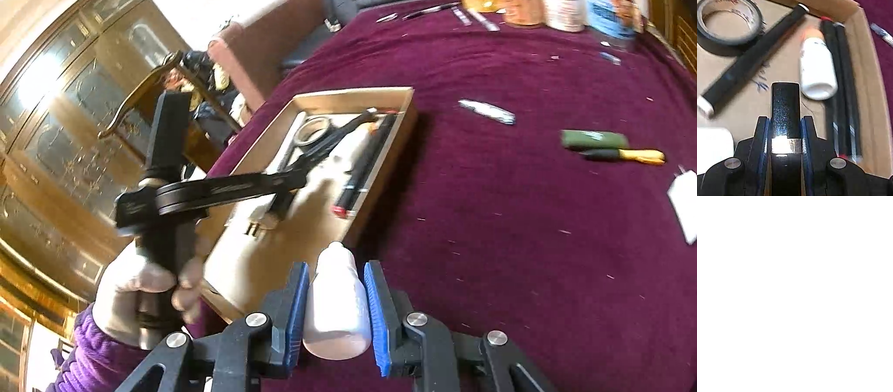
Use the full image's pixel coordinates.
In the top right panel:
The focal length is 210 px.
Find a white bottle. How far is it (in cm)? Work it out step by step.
Position in the image: (817, 63)
Endpoints: (799, 66), (833, 60)
Apparent size = √((833 − 799)² + (66 − 60)²) = 35 px
Actual size ≈ 2.8 cm
Distance = focal length × actual size / apparent size = 210 × 2.8 / 35 = 16.8 cm
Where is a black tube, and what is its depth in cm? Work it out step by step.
Position in the image: (753, 59)
Endpoints: (746, 51), (760, 66)
Apparent size = √((760 − 746)² + (66 − 51)²) = 21 px
Actual size ≈ 1.6 cm
Distance = focal length × actual size / apparent size = 210 × 1.6 / 21 = 16.0 cm
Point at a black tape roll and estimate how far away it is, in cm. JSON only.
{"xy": [727, 25], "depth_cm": 17.2}
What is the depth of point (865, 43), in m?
0.19
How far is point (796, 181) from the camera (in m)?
0.10
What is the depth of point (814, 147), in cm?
8.9
